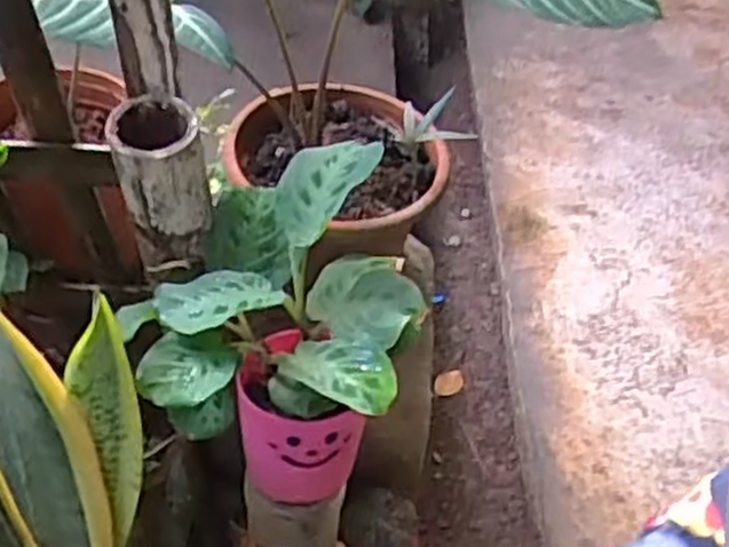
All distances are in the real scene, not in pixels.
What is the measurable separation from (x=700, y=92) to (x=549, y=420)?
117.4cm

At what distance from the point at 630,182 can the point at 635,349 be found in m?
0.51

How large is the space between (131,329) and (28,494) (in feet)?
0.39

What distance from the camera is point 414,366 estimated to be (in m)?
0.95

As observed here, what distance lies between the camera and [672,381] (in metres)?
1.59

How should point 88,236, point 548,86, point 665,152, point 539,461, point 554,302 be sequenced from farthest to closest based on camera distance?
point 548,86
point 665,152
point 554,302
point 539,461
point 88,236

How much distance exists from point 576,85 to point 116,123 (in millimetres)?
1903

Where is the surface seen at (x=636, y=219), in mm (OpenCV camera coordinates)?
(611, -122, 1910)

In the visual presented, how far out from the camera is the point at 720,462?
57.80 inches

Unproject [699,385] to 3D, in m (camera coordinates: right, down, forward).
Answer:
(0.627, 0.209, 1.586)

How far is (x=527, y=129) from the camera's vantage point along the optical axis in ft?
7.06

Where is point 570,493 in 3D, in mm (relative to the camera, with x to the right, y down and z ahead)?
(345, 369, 1431)

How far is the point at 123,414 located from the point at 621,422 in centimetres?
119.2

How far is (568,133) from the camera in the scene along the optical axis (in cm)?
214.9

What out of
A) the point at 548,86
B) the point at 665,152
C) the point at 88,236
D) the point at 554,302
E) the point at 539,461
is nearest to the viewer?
the point at 88,236

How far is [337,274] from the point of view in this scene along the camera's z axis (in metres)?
0.70

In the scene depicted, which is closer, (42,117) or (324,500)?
(42,117)

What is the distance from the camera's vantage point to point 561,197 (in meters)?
1.96

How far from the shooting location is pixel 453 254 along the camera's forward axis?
1880 millimetres

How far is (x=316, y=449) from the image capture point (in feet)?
2.30

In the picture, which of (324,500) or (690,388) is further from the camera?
(690,388)

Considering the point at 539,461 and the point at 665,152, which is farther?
the point at 665,152

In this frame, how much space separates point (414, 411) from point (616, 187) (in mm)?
1187
